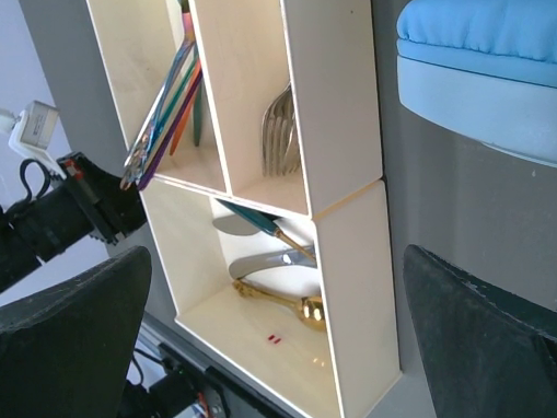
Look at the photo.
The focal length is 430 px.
What is the Euclidean distance between the spot at pixel (140,265) and the spot at pixel (37,127)? Use a full sentence. In the real scene, the spot at pixel (140,265) and the spot at pixel (37,127) are separated by 32.4 centimeters, point to point.
Am I right that the spot at pixel (269,341) is closer to the camera than the spot at pixel (140,265), or not? no
Give me the range from the camera to the spot at pixel (280,137). Use a full sentence. Judging by eye, the spot at pixel (280,137) is 29.0 centimeters from the camera.
In terms of depth, which comes first from the camera: the spot at pixel (151,305) or the spot at pixel (306,227)? Use a full sentence. Between the spot at pixel (151,305) and the spot at pixel (306,227), the one more in the foreground is the spot at pixel (306,227).
Would you say the spot at pixel (37,127) lies more than 20 centimeters from where the camera is? yes
Determine the distance from the spot at pixel (405,395) to the spot at pixel (280,137). Use a full sentence. The segment joining the spot at pixel (405,395) and the spot at pixel (280,137) has a length of 22.9 centimeters.
